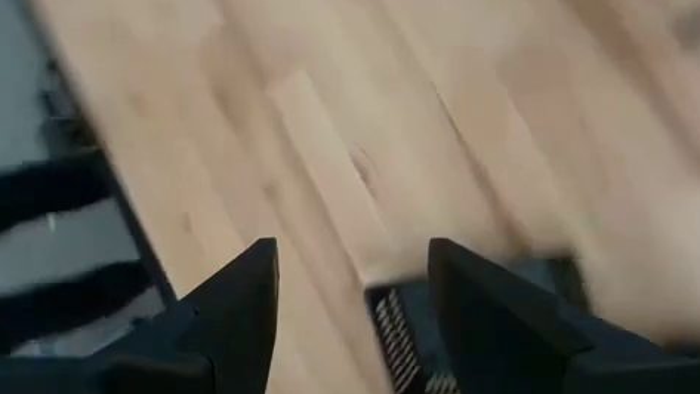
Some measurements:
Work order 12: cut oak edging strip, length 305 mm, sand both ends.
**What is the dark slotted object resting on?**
The dark slotted object is on the wooden surface.

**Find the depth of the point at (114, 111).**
50.2 centimetres

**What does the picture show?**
A blurry view past two dark gripper fingers shows a light wooden surface with a dark, slotted object on it.

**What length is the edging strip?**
305 mm

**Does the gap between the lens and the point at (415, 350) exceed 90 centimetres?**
no

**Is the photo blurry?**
Yes, the photo is blurry.

